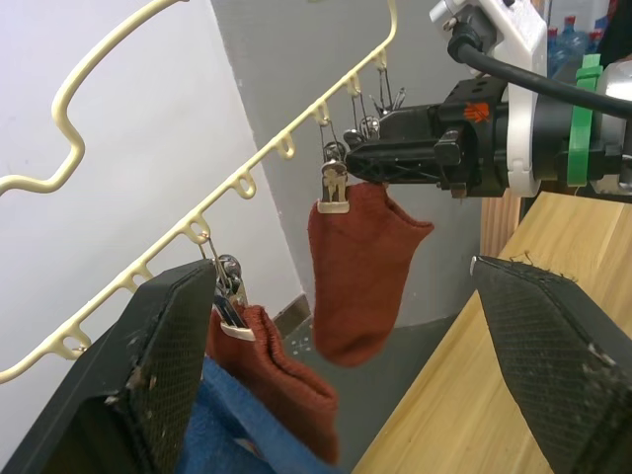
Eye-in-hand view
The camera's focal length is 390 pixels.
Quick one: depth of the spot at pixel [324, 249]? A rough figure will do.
about 28 cm
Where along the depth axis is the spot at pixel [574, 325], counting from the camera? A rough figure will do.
about 7 cm
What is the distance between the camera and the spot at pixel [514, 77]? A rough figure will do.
about 14 cm
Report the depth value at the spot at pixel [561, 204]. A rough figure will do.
about 52 cm
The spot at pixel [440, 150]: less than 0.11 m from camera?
no
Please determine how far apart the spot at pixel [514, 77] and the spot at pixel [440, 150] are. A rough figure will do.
about 5 cm
